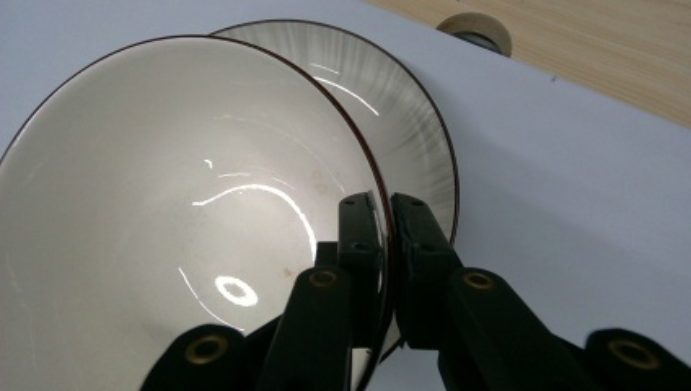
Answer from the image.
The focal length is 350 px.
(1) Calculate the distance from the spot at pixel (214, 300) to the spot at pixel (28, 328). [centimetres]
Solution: Approximately 6.6 centimetres
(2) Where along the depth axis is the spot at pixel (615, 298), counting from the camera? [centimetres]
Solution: Approximately 15.9 centimetres
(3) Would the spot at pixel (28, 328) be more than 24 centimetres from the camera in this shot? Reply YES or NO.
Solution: NO
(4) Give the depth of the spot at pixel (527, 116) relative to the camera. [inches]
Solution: Approximately 7.2 inches
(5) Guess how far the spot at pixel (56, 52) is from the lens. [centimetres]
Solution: Approximately 23.8 centimetres
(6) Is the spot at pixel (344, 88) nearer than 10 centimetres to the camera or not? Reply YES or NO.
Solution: NO
